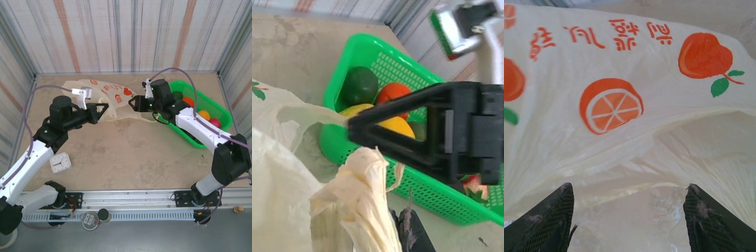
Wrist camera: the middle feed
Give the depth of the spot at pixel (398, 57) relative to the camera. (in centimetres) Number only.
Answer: 59.5
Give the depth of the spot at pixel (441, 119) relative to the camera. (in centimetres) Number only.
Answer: 20.9
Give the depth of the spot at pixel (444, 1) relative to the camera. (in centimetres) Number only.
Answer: 81.0
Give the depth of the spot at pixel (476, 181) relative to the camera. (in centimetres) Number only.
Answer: 56.8
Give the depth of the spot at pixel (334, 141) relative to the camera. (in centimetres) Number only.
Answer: 45.2
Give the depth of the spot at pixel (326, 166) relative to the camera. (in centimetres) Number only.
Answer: 47.9
